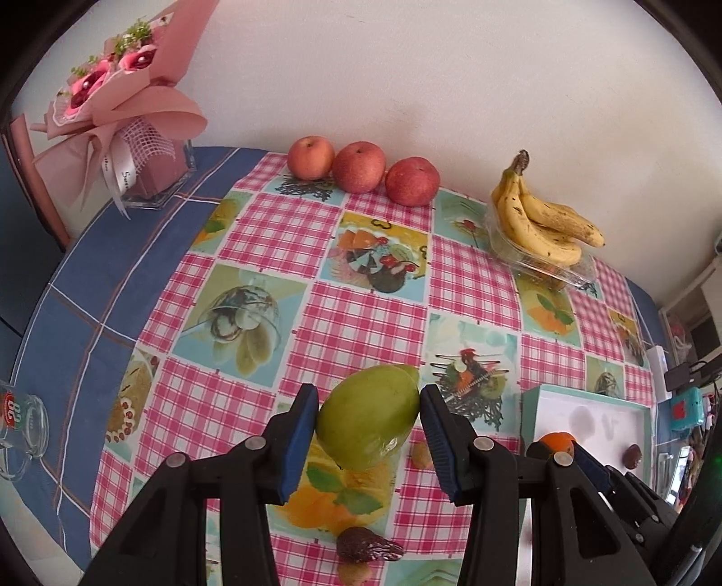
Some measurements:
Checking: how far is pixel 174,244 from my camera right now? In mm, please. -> 285 mm
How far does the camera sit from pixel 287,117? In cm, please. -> 35.6 cm
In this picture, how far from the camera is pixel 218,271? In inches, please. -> 10.9 in
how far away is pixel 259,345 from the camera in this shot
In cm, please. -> 24.7 cm
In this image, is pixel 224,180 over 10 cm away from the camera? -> yes
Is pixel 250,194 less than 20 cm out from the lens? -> no
